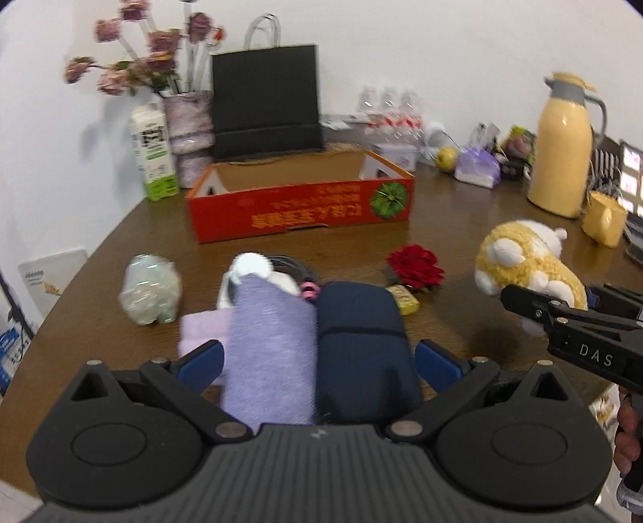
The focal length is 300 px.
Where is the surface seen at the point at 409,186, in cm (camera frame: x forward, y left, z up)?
(42.1, -13.3, 12.0)

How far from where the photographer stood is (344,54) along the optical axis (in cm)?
66.5

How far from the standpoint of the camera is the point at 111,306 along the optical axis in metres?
0.297

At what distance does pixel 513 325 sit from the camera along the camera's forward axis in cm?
24.8

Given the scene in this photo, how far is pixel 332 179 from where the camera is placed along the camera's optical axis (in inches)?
24.64

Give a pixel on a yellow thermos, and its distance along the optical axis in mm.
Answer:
[563, 148], 425 mm

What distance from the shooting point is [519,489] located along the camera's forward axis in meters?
0.034

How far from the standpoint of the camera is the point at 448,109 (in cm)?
77.9

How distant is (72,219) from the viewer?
74.4 centimetres

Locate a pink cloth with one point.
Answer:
(200,326)

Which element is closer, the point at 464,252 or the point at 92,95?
the point at 464,252

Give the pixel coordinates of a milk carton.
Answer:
(154, 153)

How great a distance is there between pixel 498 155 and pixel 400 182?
0.608m

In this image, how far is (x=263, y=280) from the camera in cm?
22.7

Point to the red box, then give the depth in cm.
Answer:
(297, 213), 41.4 cm

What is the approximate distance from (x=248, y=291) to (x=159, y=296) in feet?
0.347

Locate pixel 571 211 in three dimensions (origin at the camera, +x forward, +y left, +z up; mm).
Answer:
(470, -543, 122)

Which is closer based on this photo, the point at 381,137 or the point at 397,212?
the point at 397,212

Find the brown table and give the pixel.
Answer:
(461, 225)

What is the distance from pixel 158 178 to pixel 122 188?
25.5cm

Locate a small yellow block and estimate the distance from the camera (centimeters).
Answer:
(406,300), 27.6 centimeters

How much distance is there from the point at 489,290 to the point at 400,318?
0.246 ft

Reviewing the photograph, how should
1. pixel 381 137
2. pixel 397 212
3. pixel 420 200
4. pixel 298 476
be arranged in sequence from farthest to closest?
pixel 381 137 → pixel 420 200 → pixel 397 212 → pixel 298 476
